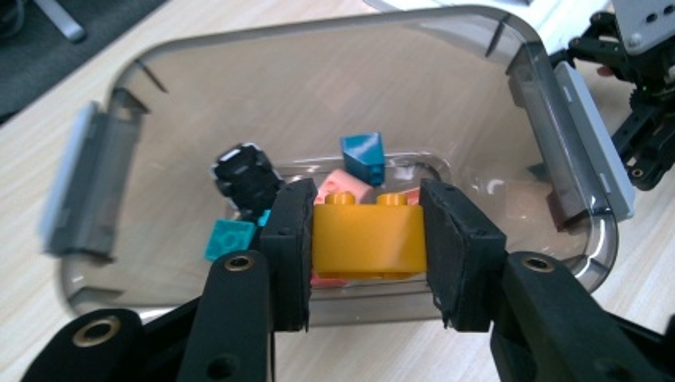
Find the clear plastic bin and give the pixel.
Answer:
(136, 88)

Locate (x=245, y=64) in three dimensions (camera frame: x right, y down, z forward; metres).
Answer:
(-0.057, -0.080, 0.219)

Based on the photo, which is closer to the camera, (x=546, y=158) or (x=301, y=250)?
(x=301, y=250)

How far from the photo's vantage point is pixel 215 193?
28.5 centimetres

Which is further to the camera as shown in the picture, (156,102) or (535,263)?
(156,102)

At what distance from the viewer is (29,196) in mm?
327

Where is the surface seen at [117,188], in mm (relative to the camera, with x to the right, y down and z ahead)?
(-115, -1, 180)

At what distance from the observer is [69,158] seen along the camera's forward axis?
18.0cm

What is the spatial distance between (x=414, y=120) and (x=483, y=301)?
0.722 ft

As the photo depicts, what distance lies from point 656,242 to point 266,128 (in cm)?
30.5

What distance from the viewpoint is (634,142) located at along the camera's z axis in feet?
0.735

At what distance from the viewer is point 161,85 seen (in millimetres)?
214

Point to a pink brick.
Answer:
(343, 185)

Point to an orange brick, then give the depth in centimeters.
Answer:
[366, 237], 9.7 centimeters

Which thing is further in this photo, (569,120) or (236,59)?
(236,59)

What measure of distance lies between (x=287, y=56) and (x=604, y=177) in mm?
181

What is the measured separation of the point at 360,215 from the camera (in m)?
0.101

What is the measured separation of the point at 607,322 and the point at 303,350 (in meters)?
0.222

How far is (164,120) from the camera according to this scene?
224 mm

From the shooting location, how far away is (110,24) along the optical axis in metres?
1.401
